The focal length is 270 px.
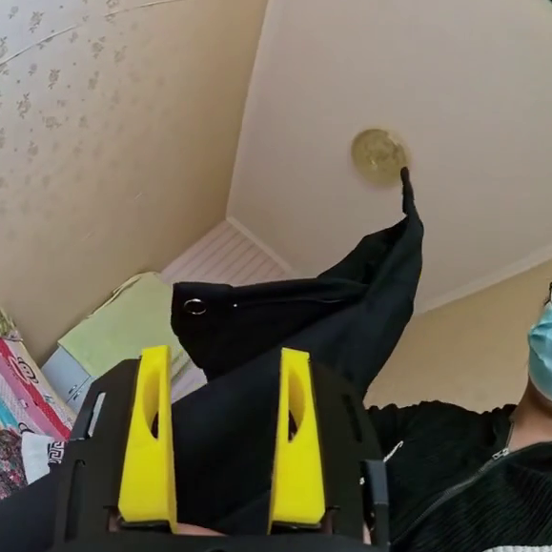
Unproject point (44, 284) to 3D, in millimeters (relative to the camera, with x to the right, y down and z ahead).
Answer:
(-1907, -64, 1719)

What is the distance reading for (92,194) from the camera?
1762mm

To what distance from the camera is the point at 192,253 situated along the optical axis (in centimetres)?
366.2

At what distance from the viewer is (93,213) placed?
1.892 metres

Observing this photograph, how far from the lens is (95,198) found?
1828 millimetres

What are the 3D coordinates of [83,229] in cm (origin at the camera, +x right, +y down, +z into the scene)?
(-154.1, -48.7, 187.0)

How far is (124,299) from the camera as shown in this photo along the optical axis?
2761mm

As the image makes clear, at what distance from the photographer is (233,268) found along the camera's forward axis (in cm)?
378.4

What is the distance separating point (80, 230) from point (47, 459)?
6.106ft

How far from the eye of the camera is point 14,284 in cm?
141.1

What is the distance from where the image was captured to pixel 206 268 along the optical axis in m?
3.625

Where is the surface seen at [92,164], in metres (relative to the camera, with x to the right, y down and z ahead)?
(-1.249, -0.905, 1.617)

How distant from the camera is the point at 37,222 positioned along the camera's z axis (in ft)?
4.641
